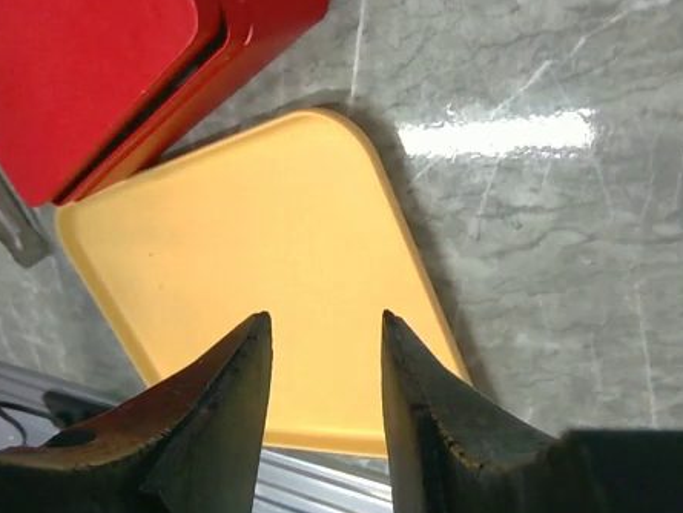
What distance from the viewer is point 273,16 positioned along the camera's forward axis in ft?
0.769

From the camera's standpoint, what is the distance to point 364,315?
0.348m

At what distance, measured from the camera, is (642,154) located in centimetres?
22.9

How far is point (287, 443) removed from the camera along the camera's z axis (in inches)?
17.77

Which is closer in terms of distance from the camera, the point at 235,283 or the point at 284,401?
the point at 235,283

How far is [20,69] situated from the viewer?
29.1 centimetres

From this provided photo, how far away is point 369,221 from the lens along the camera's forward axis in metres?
0.312

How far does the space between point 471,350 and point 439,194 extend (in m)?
0.091

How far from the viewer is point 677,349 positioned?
0.852ft

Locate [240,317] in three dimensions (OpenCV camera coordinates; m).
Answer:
(-0.069, 0.041, 0.414)

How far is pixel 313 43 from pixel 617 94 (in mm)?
136

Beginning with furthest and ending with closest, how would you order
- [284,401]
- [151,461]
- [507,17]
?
1. [284,401]
2. [507,17]
3. [151,461]

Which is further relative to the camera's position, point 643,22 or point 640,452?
point 643,22

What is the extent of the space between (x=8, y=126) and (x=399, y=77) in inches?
8.29

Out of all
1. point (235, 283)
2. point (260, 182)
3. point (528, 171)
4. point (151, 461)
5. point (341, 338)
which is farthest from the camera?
point (235, 283)

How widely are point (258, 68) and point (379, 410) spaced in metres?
0.219

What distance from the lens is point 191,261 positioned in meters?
0.412

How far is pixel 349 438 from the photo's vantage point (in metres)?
0.412

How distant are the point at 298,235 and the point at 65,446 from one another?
0.908 feet

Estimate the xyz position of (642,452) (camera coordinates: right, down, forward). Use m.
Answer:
(0.016, 0.011, 0.033)

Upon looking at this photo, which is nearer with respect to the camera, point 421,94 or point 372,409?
point 421,94

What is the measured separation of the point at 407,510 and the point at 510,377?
0.237 metres

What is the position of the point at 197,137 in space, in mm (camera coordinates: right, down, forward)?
(-85, -70, 354)
